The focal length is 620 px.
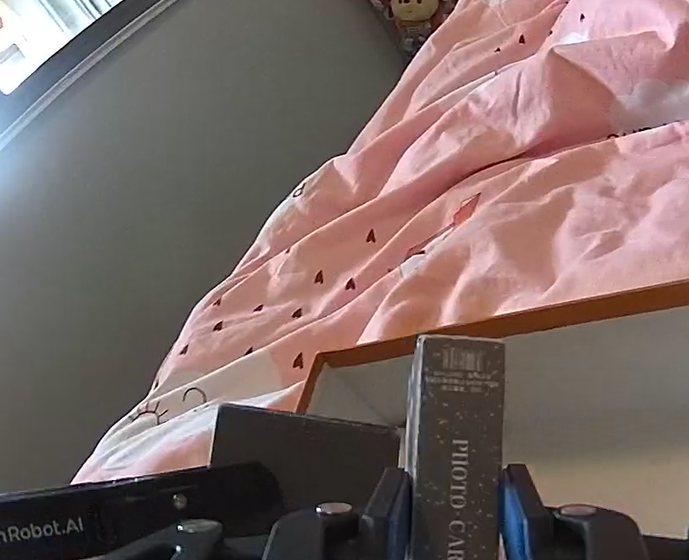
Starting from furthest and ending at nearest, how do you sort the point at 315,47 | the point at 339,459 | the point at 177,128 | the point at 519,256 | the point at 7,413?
1. the point at 315,47
2. the point at 177,128
3. the point at 7,413
4. the point at 519,256
5. the point at 339,459

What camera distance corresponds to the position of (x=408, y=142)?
0.727m

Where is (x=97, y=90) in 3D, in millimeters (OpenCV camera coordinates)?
(-622, -469, 1432)

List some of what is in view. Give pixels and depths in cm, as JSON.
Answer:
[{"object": "photo-card box", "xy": [455, 480], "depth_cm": 12.7}]

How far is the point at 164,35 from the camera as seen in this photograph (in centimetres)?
155.7

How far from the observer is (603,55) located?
54.4 centimetres

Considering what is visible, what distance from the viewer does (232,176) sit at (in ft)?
5.520

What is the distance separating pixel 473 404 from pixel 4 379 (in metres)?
1.372

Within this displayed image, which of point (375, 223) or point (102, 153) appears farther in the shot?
point (102, 153)

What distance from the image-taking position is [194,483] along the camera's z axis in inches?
10.16

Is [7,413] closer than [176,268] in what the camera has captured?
Yes

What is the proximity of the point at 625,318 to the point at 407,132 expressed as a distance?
48.9 centimetres

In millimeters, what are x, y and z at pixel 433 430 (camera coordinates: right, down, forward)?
(19, 32, 133)

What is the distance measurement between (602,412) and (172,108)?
57.74 inches

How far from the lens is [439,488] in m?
0.126

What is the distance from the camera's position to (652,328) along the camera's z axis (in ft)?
0.926

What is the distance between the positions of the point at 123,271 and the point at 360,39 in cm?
111.5

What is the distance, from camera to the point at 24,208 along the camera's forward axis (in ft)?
4.272
